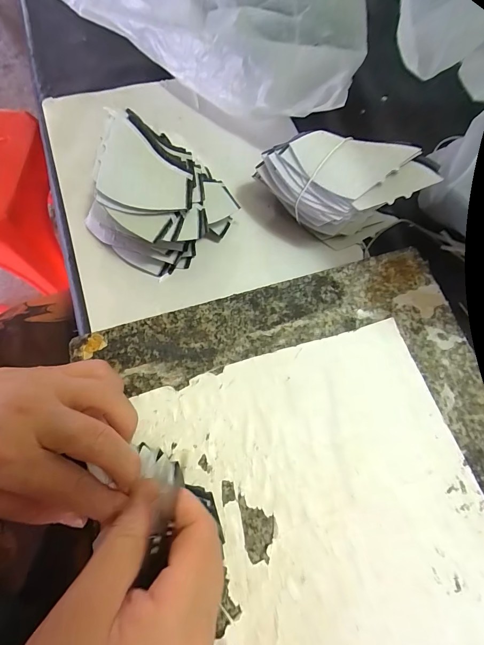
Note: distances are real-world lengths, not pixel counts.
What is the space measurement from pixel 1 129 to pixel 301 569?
3.013 ft

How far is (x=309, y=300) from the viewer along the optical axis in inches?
10.57

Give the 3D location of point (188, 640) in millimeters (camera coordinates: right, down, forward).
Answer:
(-22, 129, 134)

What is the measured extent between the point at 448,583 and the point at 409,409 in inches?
4.22

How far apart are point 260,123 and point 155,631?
1.319 ft

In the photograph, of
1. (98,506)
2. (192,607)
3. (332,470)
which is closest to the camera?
(192,607)

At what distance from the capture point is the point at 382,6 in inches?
16.49

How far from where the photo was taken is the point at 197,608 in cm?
14.2

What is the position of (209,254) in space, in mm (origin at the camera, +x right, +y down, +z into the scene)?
(-31, -66, 319)

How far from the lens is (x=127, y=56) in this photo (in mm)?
391

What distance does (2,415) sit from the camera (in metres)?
0.18

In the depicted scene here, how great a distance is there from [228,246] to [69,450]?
8.72 inches

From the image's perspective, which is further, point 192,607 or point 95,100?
point 95,100

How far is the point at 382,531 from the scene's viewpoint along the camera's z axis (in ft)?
0.71

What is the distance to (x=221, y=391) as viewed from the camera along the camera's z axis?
0.799 ft

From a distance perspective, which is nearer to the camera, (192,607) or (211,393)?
(192,607)

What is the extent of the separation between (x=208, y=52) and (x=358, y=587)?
46.0cm

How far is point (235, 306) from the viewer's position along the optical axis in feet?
0.87

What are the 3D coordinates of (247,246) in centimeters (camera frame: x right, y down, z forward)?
(0.5, -7.6, 32.9)

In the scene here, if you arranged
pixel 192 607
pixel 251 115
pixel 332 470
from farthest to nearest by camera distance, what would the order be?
pixel 251 115 → pixel 332 470 → pixel 192 607

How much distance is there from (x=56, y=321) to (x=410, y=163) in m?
0.41

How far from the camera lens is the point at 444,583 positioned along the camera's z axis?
207mm

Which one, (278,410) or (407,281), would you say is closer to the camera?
(278,410)
